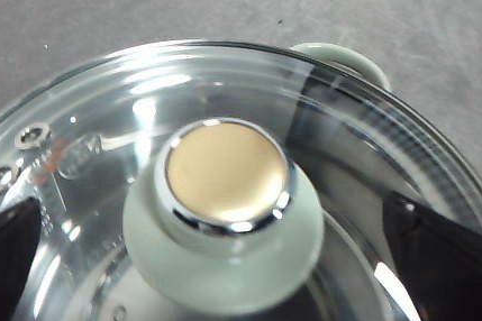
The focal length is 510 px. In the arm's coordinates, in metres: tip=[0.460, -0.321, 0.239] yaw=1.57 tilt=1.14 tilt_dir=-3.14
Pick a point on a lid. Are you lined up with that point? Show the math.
Lid: at (81, 146)
Where the gripper would land if it went straight down: (214, 286)
Gap right in the picture: about -0.066 m
Gap up in the picture: about 0.090 m
Picture right, in the arm's axes = (cos(yaw), sin(yaw)) = (cos(1.57), sin(1.57)) = (0.001, 1.000)
Picture up, in the arm's axes = (-sin(yaw), cos(yaw)) = (-1.000, 0.001)
Move = gap right * picture right + gap up * picture up = -0.066 * (0.001, 1.000) + 0.090 * (-1.000, 0.001) = (-0.090, -0.066) m
New position = tip + move = (0.460, -0.321) + (-0.090, -0.066) = (0.370, -0.387) m
Distance to move = sqrt((-0.090)^2 + (-0.066)^2) = 0.112 m
Lined up (within 0.02 m)? 0.112 >= 0.02, so no
